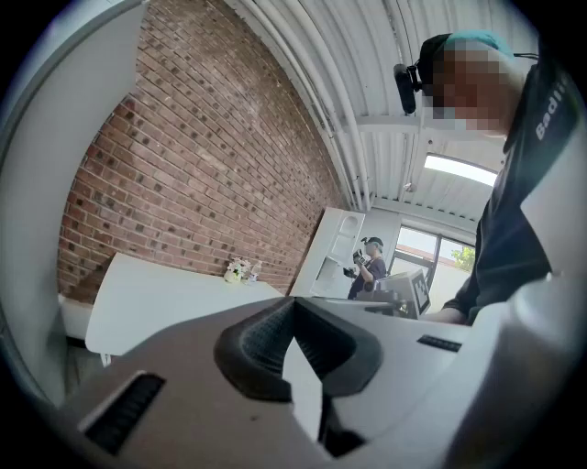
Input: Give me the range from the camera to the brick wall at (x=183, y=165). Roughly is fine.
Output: 61 cm
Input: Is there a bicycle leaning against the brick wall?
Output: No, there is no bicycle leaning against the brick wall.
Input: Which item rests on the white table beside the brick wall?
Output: A small flower arrangement
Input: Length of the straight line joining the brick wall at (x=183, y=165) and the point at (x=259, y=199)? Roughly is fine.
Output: 60 cm
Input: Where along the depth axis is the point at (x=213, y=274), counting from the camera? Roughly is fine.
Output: 92 cm
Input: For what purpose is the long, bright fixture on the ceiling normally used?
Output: Lighting the room
